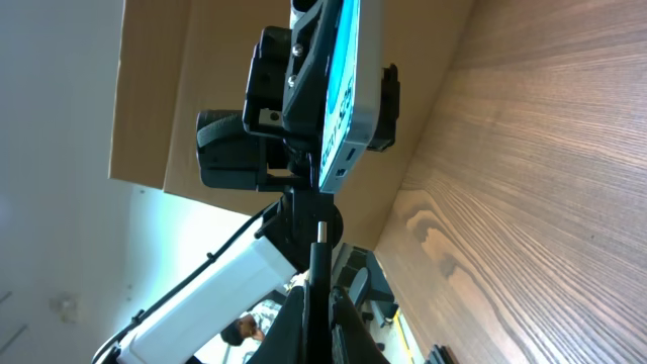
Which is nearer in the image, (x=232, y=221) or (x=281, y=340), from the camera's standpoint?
(x=281, y=340)

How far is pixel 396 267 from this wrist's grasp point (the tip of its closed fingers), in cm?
72.3

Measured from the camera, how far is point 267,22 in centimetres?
76.4

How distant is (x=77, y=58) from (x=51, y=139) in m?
0.619

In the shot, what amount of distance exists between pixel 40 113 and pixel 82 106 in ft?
0.948

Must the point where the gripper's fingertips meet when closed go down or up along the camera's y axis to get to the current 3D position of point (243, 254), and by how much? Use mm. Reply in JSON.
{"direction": "down", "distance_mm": 30}

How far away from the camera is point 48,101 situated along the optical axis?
2247 millimetres

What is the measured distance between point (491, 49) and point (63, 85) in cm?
266.3

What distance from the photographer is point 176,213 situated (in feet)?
8.334

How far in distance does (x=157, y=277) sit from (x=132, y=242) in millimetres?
356

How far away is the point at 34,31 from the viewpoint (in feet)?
6.934

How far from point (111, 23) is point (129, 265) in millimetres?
1809

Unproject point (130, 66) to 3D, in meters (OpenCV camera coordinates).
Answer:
(-0.457, -0.278, 0.784)

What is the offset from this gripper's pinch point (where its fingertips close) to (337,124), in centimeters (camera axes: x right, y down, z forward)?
(0.6, -5.3, 1.0)

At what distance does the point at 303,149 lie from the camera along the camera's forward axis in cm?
24.0

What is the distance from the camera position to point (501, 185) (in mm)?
510

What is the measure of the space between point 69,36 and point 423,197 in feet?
8.349

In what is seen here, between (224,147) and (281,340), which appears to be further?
(224,147)

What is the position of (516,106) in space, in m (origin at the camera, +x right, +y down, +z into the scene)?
(0.315, -0.121, 0.523)

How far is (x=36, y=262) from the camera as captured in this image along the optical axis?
8.456 ft

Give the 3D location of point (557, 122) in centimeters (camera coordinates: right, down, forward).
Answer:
(32.0, -7.9, 43.8)

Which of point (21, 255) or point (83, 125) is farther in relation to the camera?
point (21, 255)

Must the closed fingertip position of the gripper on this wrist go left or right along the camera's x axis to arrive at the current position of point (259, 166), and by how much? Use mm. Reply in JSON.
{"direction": "left", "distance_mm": 54}

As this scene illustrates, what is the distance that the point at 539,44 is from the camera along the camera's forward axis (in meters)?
0.509

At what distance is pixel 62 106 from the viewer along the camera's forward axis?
2.264 m

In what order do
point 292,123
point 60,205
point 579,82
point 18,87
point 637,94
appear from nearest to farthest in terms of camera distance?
point 292,123 → point 637,94 → point 579,82 → point 18,87 → point 60,205

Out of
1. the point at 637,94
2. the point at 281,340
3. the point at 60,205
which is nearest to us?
the point at 281,340
